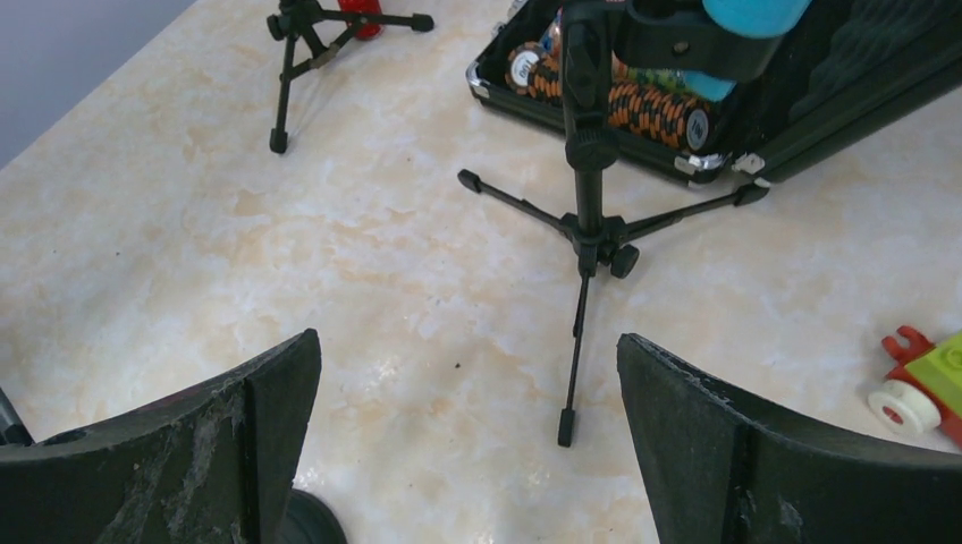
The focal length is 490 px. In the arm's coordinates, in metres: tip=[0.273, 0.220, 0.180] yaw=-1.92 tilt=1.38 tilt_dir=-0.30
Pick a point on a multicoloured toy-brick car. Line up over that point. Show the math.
Multicoloured toy-brick car: pixel (917, 402)
Where the gripper would land: (533, 444)
Error right in the image ≈ 0.192 m
Error up in the image ≈ 0.007 m
Image right, in the arm's axes = (cos(yaw), sin(yaw)) = (cos(-1.92), sin(-1.92)) = (-0.342, -0.940)
Image up, in the arm's axes = (-sin(yaw), cos(yaw)) = (0.940, -0.342)
Move = error right × image right + error up × image up = 0.192 × (-0.342, -0.940) + 0.007 × (0.940, -0.342) = (-0.059, -0.183) m
Target = tip + move = (0.273, 0.220) + (-0.059, -0.183) = (0.214, 0.037) m
Length of the move = √((-0.059)² + (-0.183)²) = 0.192 m
Lined up before the move (within 0.02 m)? 0.192 ≥ 0.02, so no
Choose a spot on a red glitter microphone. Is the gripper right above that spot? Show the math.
Red glitter microphone: pixel (369, 34)
Where the gripper would land: (533, 444)
Error right in the image ≈ -0.144 m
Error up in the image ≈ 0.400 m
Image right, in the arm's axes = (cos(yaw), sin(yaw)) = (cos(-1.92), sin(-1.92)) = (-0.342, -0.940)
Image up, in the arm's axes = (-sin(yaw), cos(yaw)) = (0.940, -0.342)
Move = error right × image right + error up × image up = -0.144 × (-0.342, -0.940) + 0.400 × (0.940, -0.342) = (0.425, -0.001) m
Target = tip + move = (0.273, 0.220) + (0.425, -0.001) = (0.698, 0.219) m
Length of the move = √(0.425² + (-0.001)²) = 0.425 m
Lined up (within 0.02 m)? 0.425 ≥ 0.02, so no
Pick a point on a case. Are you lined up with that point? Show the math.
Case: pixel (826, 104)
Where the gripper would land: (533, 444)
Error right in the image ≈ 0.162 m
Error up in the image ≈ 0.133 m
Image right, in the arm's axes = (cos(yaw), sin(yaw)) = (cos(-1.92), sin(-1.92)) = (-0.342, -0.940)
Image up, in the arm's axes = (-sin(yaw), cos(yaw)) = (0.940, -0.342)
Move = error right × image right + error up × image up = 0.162 × (-0.342, -0.940) + 0.133 × (0.940, -0.342) = (0.070, -0.198) m
Target = tip + move = (0.273, 0.220) + (0.070, -0.198) = (0.343, 0.022) m
Length of the move = √(0.070² + (-0.198)²) = 0.210 m
Lined up (within 0.02 m)? 0.210 ≥ 0.02, so no
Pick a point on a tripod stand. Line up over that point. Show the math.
Tripod stand: pixel (285, 28)
Where the gripper would land: (533, 444)
Error right in the image ≈ -0.199 m
Error up in the image ≈ 0.356 m
Image right, in the arm's axes = (cos(yaw), sin(yaw)) = (cos(-1.92), sin(-1.92)) = (-0.342, -0.940)
Image up, in the arm's axes = (-sin(yaw), cos(yaw)) = (0.940, -0.342)
Move = error right × image right + error up × image up = -0.199 × (-0.342, -0.940) + 0.356 × (0.940, -0.342) = (0.403, 0.065) m
Target = tip + move = (0.273, 0.220) + (0.403, 0.065) = (0.676, 0.285) m
Length of the move = √(0.403² + 0.065²) = 0.408 m
Lined up before the move (within 0.02 m)? 0.408 ≥ 0.02, so no
